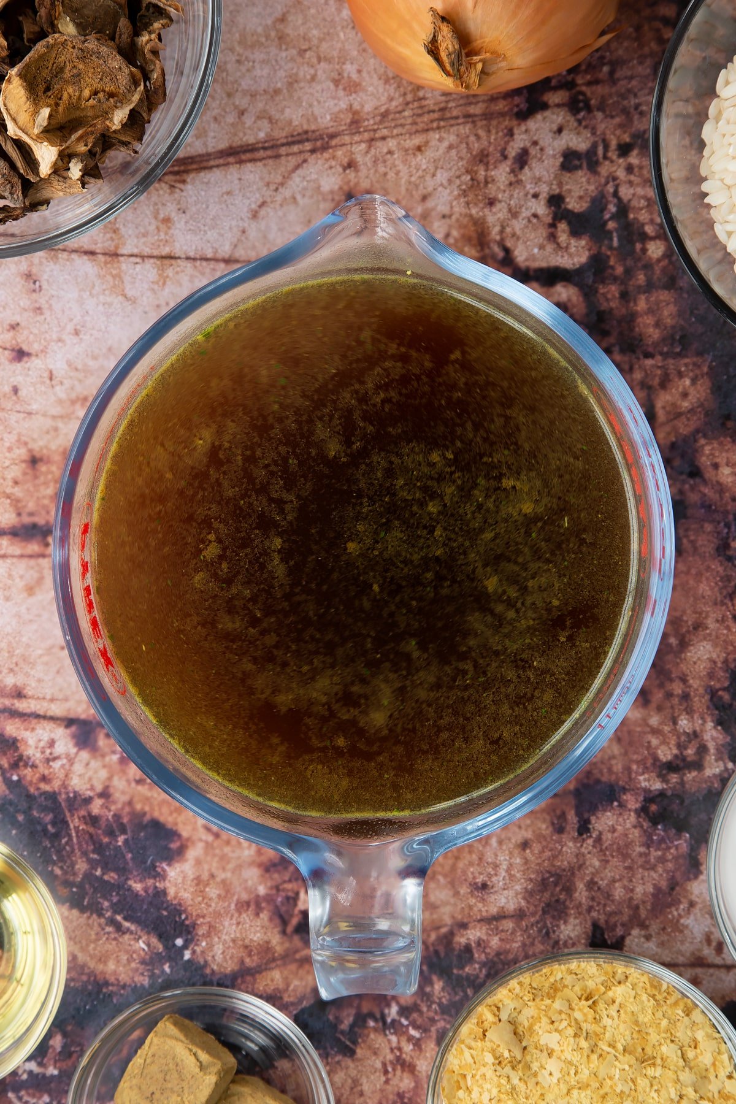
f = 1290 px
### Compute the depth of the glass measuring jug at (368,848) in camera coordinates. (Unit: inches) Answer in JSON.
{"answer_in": 11.4}

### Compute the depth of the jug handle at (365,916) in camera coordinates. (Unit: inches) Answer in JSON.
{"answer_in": 11.2}

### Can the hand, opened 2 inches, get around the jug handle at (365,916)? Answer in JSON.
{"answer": true}

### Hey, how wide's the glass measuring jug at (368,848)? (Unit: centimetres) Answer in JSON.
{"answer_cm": 13.5}

